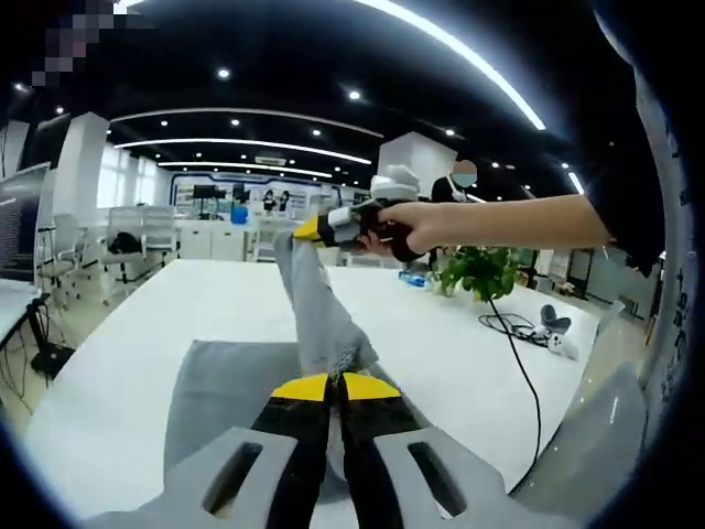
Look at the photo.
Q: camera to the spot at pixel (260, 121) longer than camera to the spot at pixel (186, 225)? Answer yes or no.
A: yes
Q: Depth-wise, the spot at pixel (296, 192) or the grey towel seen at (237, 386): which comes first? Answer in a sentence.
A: I'd say the grey towel seen at (237, 386).
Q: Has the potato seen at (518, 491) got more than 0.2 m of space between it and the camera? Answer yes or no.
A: I don't see any potato in this image.
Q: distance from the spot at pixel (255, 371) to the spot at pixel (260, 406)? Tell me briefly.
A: About 0.08 m apart.
